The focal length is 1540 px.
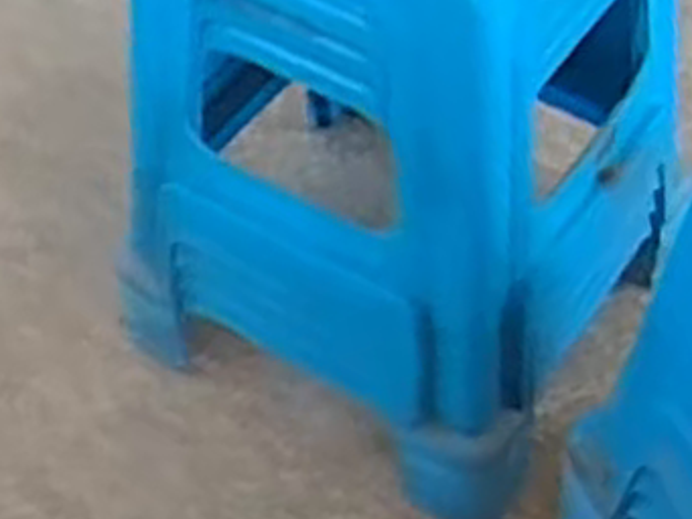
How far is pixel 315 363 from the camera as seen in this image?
123.6cm

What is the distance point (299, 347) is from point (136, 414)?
180 mm

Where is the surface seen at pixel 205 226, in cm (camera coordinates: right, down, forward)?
(-10.7, -2.6, 118.1)

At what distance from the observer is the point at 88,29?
162.5 cm

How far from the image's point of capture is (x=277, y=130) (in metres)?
1.551

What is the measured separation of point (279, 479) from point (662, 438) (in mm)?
432

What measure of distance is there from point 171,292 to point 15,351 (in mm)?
200

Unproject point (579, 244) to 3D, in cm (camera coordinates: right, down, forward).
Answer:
(17.8, -1.2, 117.5)

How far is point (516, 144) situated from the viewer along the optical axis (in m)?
1.020

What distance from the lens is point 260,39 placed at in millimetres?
1050

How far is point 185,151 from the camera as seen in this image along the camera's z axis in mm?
1158

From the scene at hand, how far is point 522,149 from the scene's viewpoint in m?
1.024

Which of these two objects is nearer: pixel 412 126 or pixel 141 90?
pixel 412 126

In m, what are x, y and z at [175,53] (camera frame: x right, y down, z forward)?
(-0.123, -0.148, 1.104)

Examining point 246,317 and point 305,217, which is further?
point 246,317

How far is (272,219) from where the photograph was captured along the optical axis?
1.130m

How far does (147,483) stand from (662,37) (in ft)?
1.800

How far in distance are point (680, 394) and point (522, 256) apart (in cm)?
23.1

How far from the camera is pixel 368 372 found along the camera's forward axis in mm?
1193

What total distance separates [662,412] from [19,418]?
0.631 m
